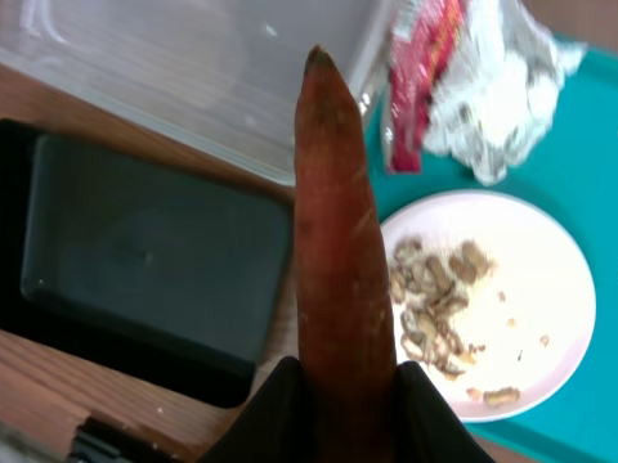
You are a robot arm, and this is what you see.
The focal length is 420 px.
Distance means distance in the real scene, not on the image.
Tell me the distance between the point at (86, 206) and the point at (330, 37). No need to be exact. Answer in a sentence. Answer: The estimated distance from the point at (330, 37) to the point at (86, 206) is 265 mm.
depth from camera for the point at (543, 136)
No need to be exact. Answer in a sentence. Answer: Looking through the camera, the point at (543, 136) is about 298 mm away.
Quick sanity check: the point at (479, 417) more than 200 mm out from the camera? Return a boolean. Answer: true
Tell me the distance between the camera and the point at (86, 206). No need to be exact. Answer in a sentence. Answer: Along the camera's viewing axis, the point at (86, 206) is 402 mm out.
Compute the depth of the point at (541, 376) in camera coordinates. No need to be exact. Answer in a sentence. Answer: Measured from the camera, the point at (541, 376) is 320 mm away.
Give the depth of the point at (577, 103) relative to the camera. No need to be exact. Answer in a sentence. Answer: Judging by eye, the point at (577, 103) is 289 mm from the camera.
